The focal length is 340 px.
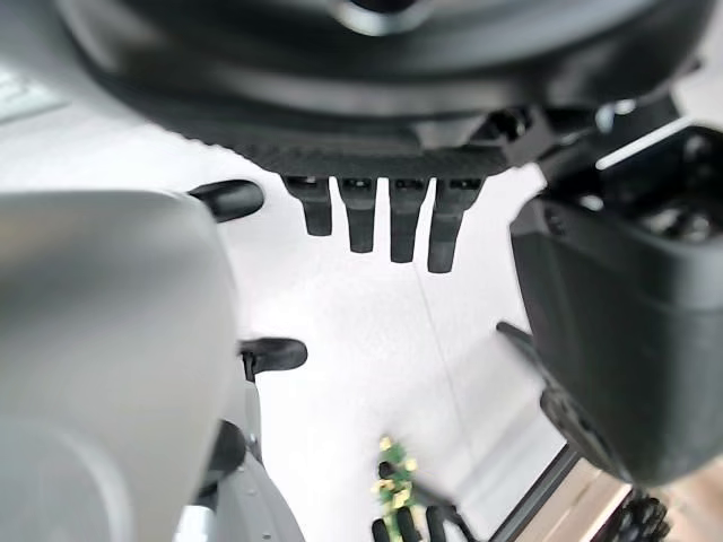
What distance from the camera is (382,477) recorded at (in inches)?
28.56

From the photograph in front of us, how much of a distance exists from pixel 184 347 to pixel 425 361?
2.103 feet

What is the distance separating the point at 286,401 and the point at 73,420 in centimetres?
57.8

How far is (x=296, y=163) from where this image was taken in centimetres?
7.7

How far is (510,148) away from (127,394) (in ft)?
0.54

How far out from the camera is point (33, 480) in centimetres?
11.0

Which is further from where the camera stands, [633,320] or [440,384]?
[440,384]

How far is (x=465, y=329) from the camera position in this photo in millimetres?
784

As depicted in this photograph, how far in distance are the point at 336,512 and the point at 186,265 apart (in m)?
0.77

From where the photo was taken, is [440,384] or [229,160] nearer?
[229,160]

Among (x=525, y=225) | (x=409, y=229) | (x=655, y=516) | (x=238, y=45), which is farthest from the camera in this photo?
(x=655, y=516)

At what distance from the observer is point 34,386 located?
119 millimetres

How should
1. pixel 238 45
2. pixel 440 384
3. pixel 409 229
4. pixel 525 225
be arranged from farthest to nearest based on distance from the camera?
1. pixel 440 384
2. pixel 409 229
3. pixel 525 225
4. pixel 238 45

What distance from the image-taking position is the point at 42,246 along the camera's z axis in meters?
0.14

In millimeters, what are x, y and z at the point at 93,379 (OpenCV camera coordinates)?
(-111, 38, 133)

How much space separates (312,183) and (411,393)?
2.336 ft

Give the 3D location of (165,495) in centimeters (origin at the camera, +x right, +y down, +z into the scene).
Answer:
(-9.1, 9.2, 14.7)

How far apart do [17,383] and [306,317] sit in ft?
1.76

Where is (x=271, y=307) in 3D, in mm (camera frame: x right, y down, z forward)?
(-194, 47, 626)

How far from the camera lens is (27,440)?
111 mm

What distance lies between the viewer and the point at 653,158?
5.4cm

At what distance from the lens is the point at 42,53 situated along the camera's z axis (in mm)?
65

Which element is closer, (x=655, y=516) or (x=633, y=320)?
(x=633, y=320)
